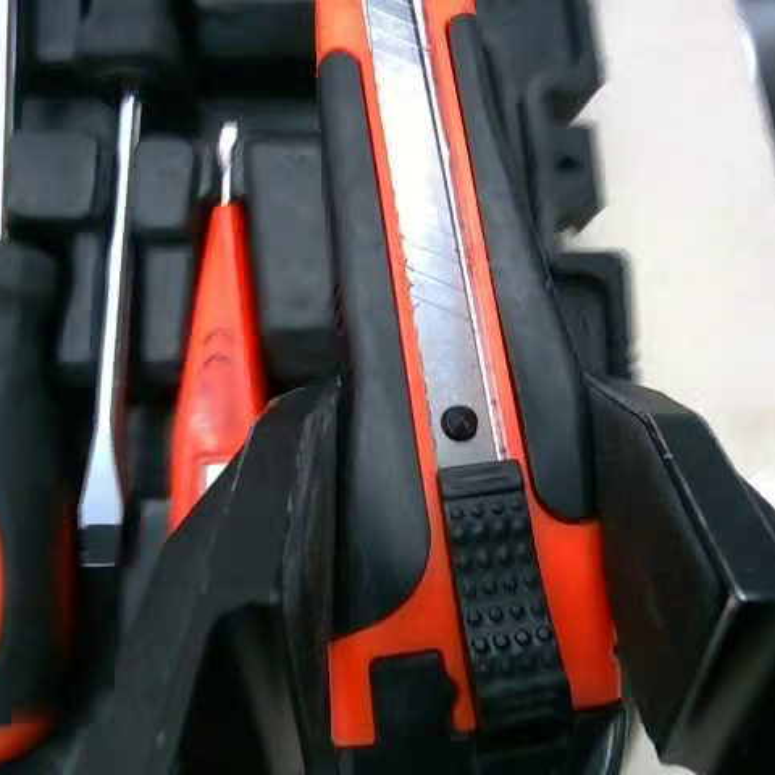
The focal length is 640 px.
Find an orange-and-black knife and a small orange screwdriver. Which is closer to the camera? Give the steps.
Orange-and-black knife: at (473, 577), depth ≈ 8.0 cm
Small orange screwdriver: at (222, 399), depth ≈ 12.3 cm
Compare the depths: 8.0 < 12.3
Closer: orange-and-black knife
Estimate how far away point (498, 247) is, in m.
0.097
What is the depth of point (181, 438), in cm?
12.2
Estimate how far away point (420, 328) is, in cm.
9.3
